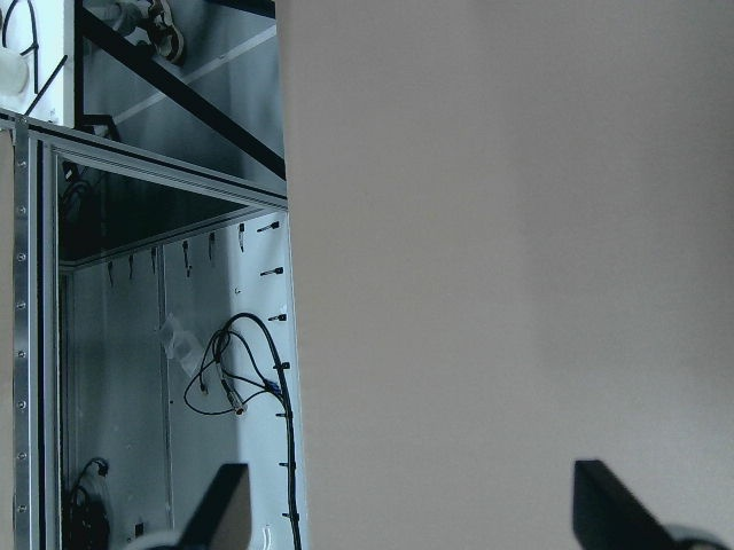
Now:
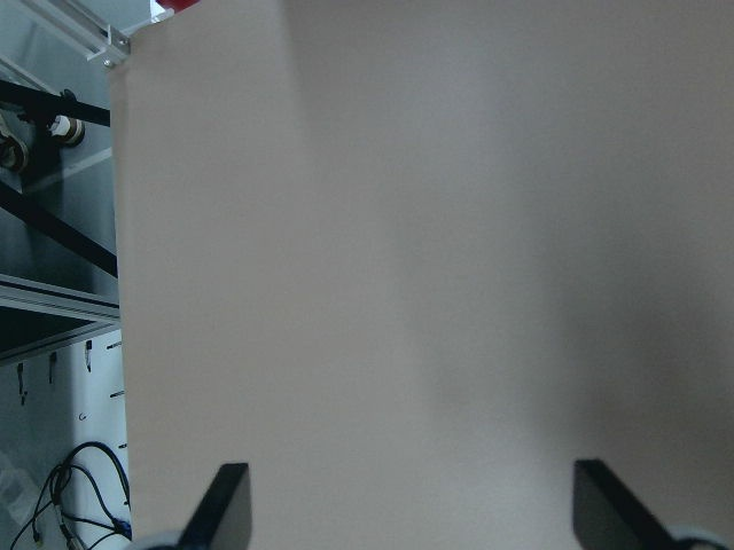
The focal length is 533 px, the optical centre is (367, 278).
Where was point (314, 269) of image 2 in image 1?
[471, 151]
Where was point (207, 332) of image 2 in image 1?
[362, 212]
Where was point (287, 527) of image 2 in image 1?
[434, 394]
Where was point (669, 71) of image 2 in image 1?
out of view
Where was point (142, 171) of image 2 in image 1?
[301, 51]
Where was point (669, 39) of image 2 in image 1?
out of view
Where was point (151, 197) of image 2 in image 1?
[310, 78]
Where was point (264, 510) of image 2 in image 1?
[413, 377]
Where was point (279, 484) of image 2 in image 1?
[427, 355]
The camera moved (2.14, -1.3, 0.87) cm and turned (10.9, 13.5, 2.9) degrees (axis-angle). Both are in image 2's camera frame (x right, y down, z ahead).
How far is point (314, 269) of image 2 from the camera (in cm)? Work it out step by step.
Match in image 1: (471, 151)
Lens distortion: small
Without the rotation = (471, 151) rotated by (-10.9, -13.5, -2.9) degrees = (339, 255)
Parallax in x = 339 − 314 = 25 px
Pixels from centre = 339 − 367 = -28 px
Depth = (focal length × move right − pixels from centre × move ahead) ÷ parallax = (533 × 2.14 − (-28) × 0.87) ÷ 25 = (1140.62 − (-24.36)) ÷ 25 = 1164.98 ÷ 25 = 46.6 cm
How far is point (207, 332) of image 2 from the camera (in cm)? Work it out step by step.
Match in image 1: (362, 212)
Lens distortion: small
Without the rotation = (362, 212) rotated by (-10.9, -13.5, -2.9) degrees = (233, 317)
Parallax in x = 233 − 207 = 26 px
Pixels from centre = 233 − 367 = -134 px
Depth = (focal length × move right − pixels from centre × move ahead) ÷ parallax = (533 × 2.14 − (-134) × 0.87) ÷ 26 = (1140.62 − (-116.58)) ÷ 26 = 1257.2 ÷ 26 = 48.4 cm
